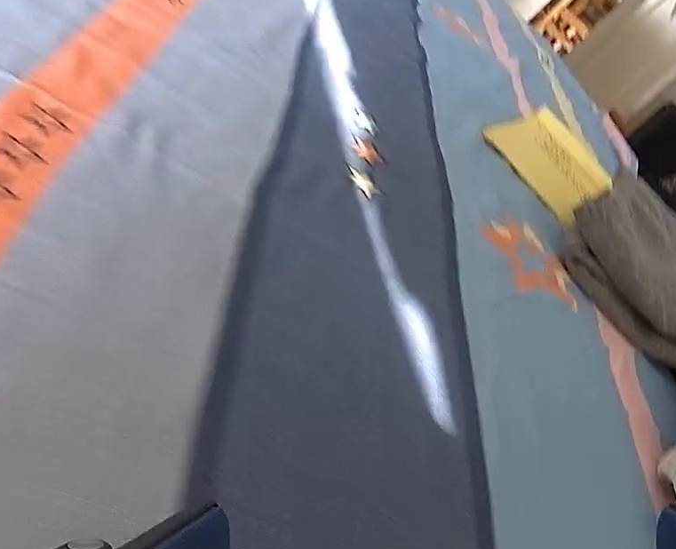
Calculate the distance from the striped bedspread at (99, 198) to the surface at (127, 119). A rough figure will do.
0.07 meters
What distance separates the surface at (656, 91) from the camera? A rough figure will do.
2.53 meters
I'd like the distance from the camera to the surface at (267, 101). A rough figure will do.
0.47 meters
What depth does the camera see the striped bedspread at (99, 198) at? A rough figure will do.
0.30 meters
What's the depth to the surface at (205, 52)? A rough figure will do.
0.46 meters
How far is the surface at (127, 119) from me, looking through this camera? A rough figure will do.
0.35 meters
